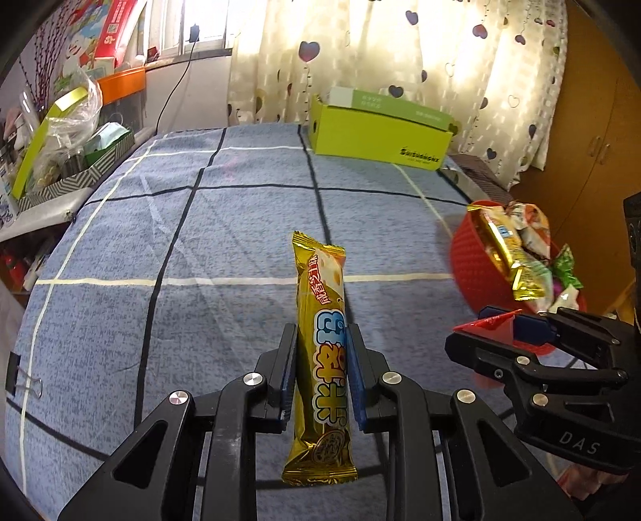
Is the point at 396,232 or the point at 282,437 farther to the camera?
the point at 396,232

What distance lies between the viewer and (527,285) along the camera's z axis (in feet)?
0.489

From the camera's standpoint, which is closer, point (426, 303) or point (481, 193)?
point (426, 303)

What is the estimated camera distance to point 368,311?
0.635ft

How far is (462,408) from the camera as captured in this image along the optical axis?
0.057m

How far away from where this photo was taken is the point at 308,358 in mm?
100

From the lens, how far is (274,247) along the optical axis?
227 mm

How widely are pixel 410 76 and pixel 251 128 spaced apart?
487mm

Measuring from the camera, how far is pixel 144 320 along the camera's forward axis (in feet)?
0.513

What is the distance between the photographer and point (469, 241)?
0.695 ft

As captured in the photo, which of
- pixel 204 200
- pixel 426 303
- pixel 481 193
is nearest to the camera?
pixel 426 303

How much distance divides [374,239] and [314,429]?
8.14 inches

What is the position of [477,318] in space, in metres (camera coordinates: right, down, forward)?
(0.154, 0.048, 0.201)

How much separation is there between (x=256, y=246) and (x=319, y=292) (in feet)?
0.421

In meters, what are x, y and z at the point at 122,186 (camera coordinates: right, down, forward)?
(-0.303, -0.127, 0.274)

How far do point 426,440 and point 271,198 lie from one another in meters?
0.280

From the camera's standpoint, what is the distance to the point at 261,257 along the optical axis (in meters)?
0.216

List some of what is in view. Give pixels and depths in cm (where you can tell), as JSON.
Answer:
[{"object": "blue checked cloth", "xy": [224, 240], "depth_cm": 22.7}, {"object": "red basket", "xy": [468, 264], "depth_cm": 21.1}, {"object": "binder clip", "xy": [24, 384]}, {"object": "long gold-wrapped snack bar", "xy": [319, 280], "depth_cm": 12.0}]
